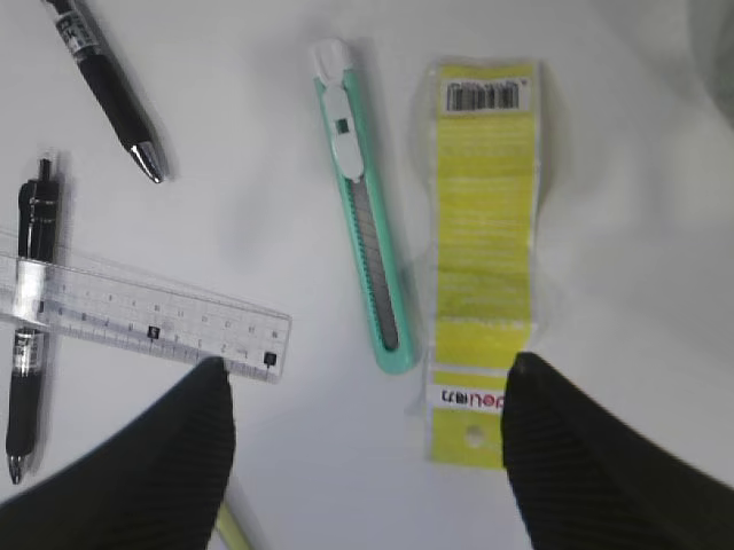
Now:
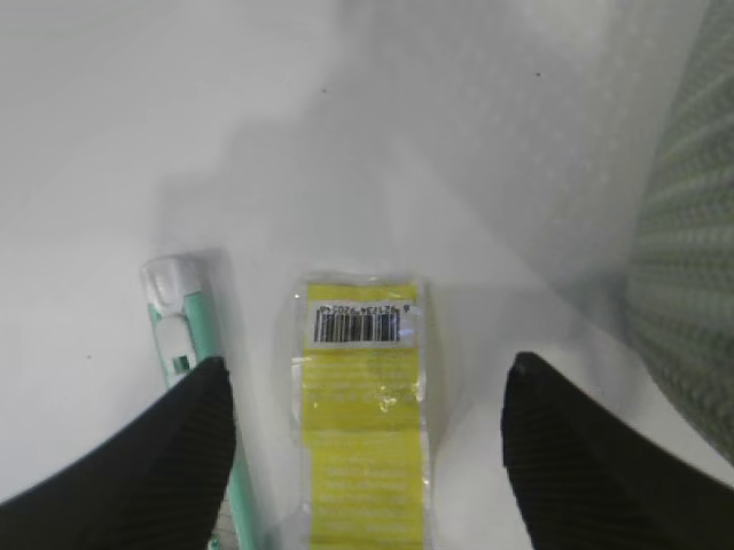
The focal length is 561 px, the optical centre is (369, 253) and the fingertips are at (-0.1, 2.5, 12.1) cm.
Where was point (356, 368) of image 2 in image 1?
[482, 129]
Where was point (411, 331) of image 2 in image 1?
[527, 100]
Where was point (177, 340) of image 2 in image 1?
[338, 106]
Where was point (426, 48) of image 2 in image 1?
out of view
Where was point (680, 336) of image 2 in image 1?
out of view
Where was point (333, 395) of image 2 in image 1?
[462, 151]
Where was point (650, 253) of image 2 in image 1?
out of view
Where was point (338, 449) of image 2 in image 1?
[465, 192]
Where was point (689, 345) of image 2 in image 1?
out of view
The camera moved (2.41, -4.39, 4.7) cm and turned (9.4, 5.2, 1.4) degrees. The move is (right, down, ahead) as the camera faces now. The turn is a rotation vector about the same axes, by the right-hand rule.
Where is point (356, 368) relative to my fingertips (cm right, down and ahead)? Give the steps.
In image 1: (482, 129)
Lens distortion: small
With the camera's turn undone = (482, 129) rotated by (-9.4, -5.2, -1.4) degrees = (426, 222)
Parallax in y = 222 - 368 = -146 px
Pixels from centre = 222 - 253 = -31 px
Depth = (focal length * move down - pixels from centre * move ahead) / parallax = (561 * (-4.39) - (-31) * 4.7) / (-146) = (-2462.79 - (-145.7)) / (-146) = -2317.09 / (-146) = 15.9 cm
Right of the camera = (x - centre x) * depth / focal length = (356 - 369) * 15.9 / 561 = -0.4 cm
Down from the camera = (y - centre y) * depth / focal length = (368 - 253) * 15.9 / 561 = 3.3 cm
From the fingertips = (right, down, depth) - fingertips = (-0.4, 3.3, 15.9) - (-0.1, 2.5, 12.1) = (-0.3, 0.8, 3.8) cm
If I closed now, would that point be between the fingertips? no
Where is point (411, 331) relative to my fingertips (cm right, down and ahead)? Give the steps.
In image 1: (527, 100)
Lens distortion: small
With the camera's turn undone = (527, 100) rotated by (-9.4, -5.2, -1.4) degrees = (467, 195)
Parallax in y = 195 - 331 = -136 px
Pixels from centre = 195 - 253 = -58 px
Depth = (focal length * move down - pixels from centre * move ahead) / parallax = (561 * (-4.39) - (-58) * 4.7) / (-136) = (-2462.79 - (-272.6)) / (-136) = -2190.19 / (-136) = 16.1 cm
Right of the camera = (x - centre x) * depth / focal length = (411 - 369) * 16.1 / 561 = 1.2 cm
Down from the camera = (y - centre y) * depth / focal length = (331 - 253) * 16.1 / 561 = 2.2 cm
From the fingertips = (right, down, depth) - fingertips = (1.2, 2.2, 16.1) - (-0.1, 2.5, 12.1) = (1.3, -0.3, 4.0) cm
If I closed now, would that point be between the fingertips? no
